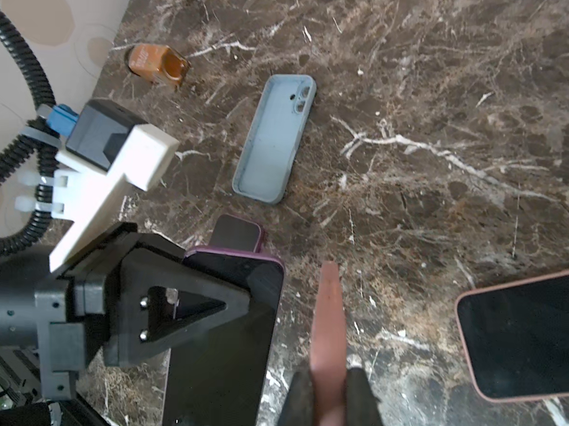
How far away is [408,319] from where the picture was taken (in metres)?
0.269

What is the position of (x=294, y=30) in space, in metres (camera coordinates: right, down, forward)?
(0.015, -0.228, 0.425)

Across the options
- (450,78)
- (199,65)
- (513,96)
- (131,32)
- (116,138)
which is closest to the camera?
(116,138)

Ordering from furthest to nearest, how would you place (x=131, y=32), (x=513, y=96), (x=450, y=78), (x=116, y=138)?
(x=131, y=32) > (x=450, y=78) > (x=513, y=96) > (x=116, y=138)

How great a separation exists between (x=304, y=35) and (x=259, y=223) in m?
0.234

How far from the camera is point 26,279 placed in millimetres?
207

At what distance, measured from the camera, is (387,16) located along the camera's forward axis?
34.8 centimetres

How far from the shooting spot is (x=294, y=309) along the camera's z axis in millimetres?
333

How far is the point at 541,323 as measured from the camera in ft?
0.685

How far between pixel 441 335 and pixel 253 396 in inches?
6.12

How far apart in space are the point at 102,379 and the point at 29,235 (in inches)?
13.32

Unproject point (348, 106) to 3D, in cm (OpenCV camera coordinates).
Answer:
(7.4, -11.2, 35.1)

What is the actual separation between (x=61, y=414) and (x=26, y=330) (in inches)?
14.41

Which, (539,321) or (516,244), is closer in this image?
(539,321)

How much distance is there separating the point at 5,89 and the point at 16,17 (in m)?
0.119

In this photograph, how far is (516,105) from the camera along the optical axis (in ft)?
0.832

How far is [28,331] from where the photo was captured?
0.205m

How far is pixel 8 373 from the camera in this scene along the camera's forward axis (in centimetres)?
59.1

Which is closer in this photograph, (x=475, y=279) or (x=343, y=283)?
(x=475, y=279)

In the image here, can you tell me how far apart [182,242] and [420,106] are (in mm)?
332

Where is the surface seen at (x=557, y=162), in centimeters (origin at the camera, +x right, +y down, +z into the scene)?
(22.0, -3.8, 22.9)

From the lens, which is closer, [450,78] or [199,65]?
[450,78]

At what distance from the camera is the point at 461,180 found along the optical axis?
0.267 meters
